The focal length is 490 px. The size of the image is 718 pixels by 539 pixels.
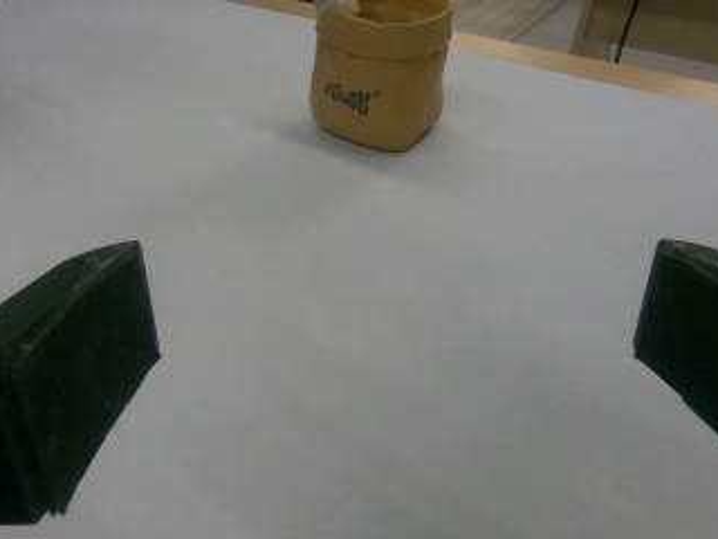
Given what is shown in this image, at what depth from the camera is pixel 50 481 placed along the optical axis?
6.1 centimetres

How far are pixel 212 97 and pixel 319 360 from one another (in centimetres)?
25.7

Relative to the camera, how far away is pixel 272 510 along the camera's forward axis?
0.152 meters

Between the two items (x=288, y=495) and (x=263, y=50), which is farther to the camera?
(x=263, y=50)

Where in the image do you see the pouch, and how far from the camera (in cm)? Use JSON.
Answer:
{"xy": [380, 72], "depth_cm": 27.3}

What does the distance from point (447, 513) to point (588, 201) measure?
18.7 cm

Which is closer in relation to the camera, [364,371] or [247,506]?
[247,506]

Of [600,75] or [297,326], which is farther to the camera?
[600,75]

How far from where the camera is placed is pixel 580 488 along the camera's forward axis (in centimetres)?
15.3

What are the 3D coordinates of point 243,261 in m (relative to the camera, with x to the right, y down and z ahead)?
(-0.056, -0.004, 0.236)

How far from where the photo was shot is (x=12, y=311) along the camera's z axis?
0.065 m

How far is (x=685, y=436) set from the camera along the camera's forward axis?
0.163 meters

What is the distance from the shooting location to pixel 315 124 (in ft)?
1.094

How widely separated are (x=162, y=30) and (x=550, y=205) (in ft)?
1.356

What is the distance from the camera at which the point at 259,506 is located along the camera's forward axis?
0.153m

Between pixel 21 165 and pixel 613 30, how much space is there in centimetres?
156.5

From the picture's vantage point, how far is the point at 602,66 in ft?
1.476

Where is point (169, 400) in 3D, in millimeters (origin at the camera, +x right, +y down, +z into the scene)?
(-71, 49, 182)
